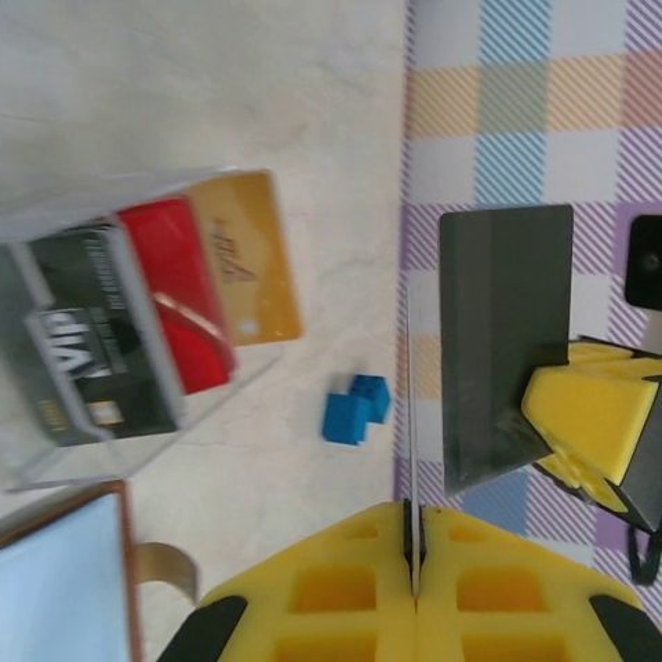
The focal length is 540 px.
Need the grey card near (504,316)'s length. Use a full sentence. In the real world, the longest dimension of the grey card near (504,316) is about 84 mm.
distance from camera to the grey card near (504,316)? Use a full sentence. The grey card near (504,316) appears at a camera distance of 162 mm.
Camera distance of the red card near (174,295)? Use a full sentence. The estimated depth of the red card near (174,295) from the camera is 228 mm.
